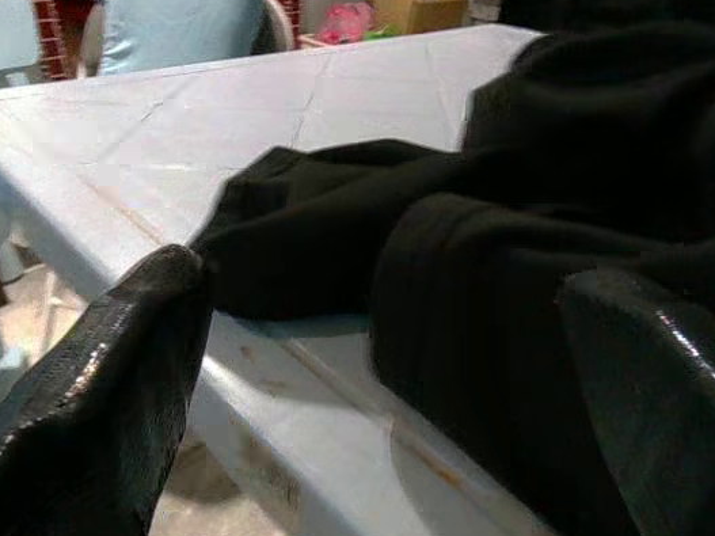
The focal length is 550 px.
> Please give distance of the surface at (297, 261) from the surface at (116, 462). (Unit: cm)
Around 13.9 cm
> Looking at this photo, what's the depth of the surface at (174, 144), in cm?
Around 36.7 cm
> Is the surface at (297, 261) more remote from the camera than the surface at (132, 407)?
Yes
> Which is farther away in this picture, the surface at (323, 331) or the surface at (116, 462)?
The surface at (323, 331)
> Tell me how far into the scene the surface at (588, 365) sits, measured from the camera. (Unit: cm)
Around 9.6 cm
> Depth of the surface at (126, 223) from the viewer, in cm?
Around 28.2 cm
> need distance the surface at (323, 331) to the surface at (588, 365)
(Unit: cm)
Around 13.6 cm
